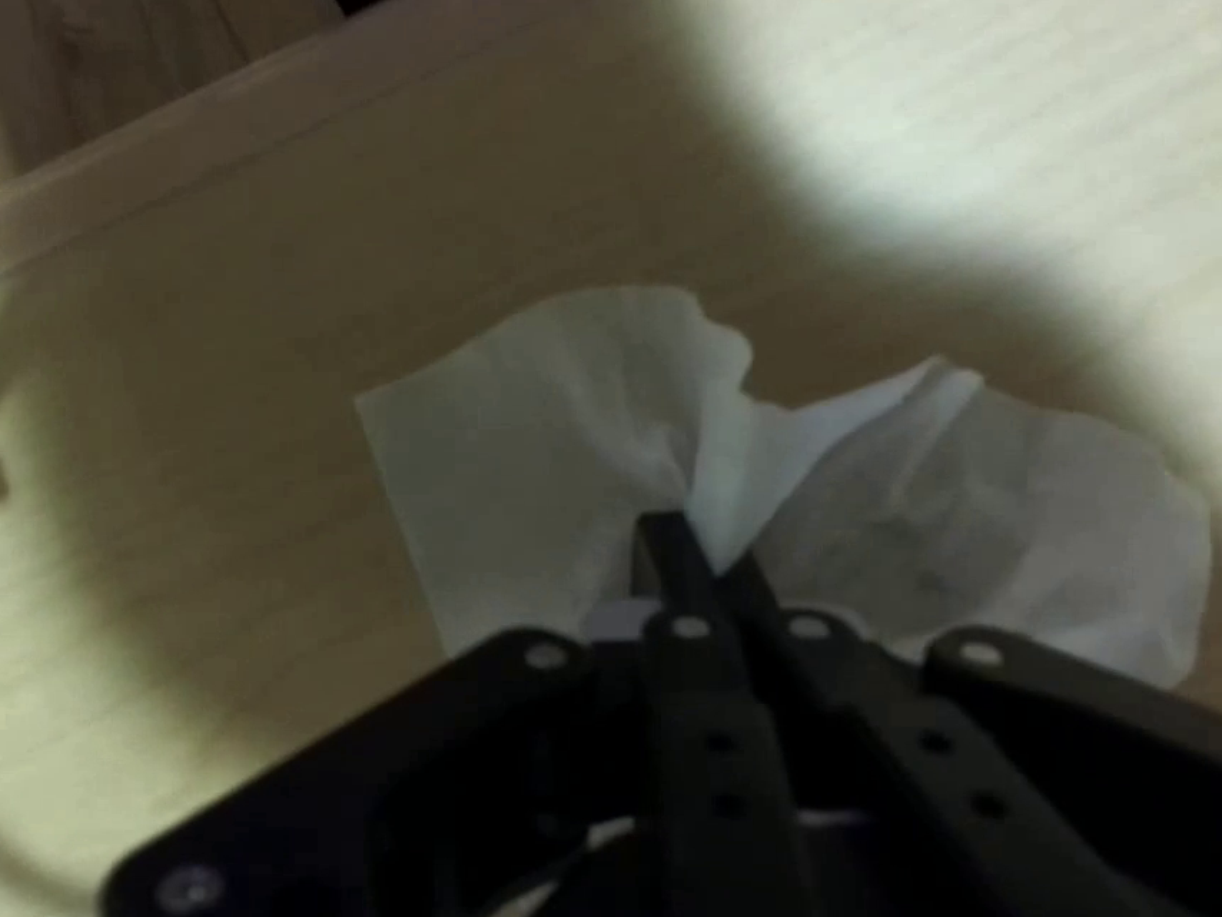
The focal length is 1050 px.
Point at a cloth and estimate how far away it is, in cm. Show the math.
Position in the image: (515, 459)
Opposite edges: (376, 463), (1203, 499)
Apparent size = sqrt((1203 - 376)**2 + (499 - 463)**2) = 828 px
Physical size ~ 13.4 cm
Distance = focal length * physical size / apparent size = 1050 * 13.4 / 828 = 17.0 cm
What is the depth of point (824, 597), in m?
0.166
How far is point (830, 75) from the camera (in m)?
0.182
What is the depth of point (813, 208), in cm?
18.0
